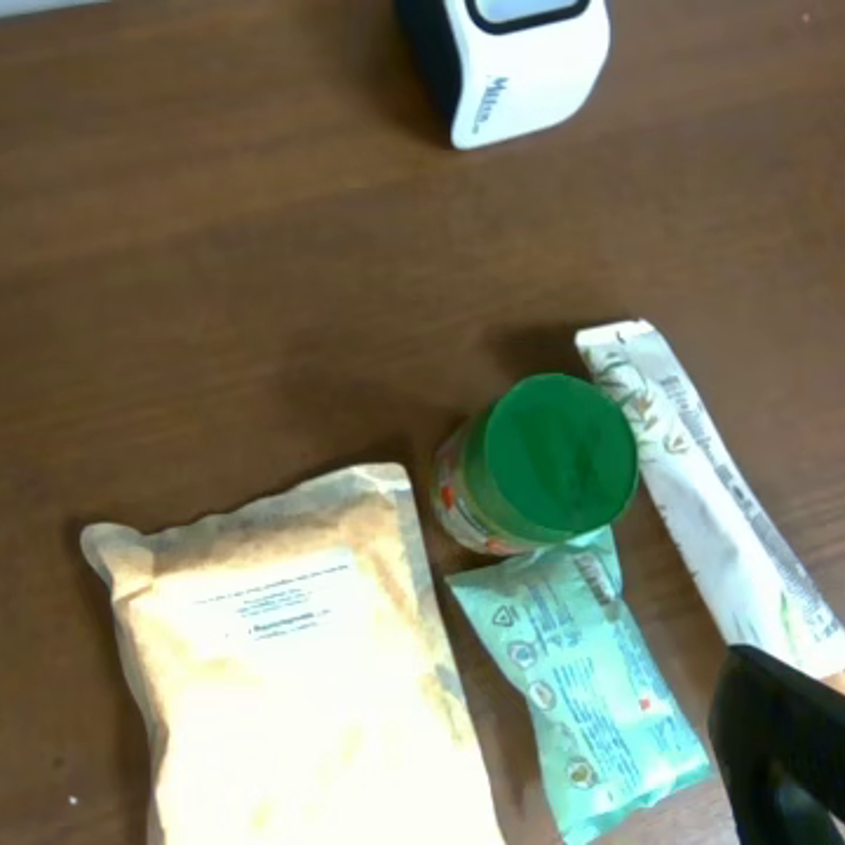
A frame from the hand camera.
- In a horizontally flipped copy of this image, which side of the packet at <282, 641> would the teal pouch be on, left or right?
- Left.
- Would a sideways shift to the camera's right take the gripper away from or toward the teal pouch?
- Toward.
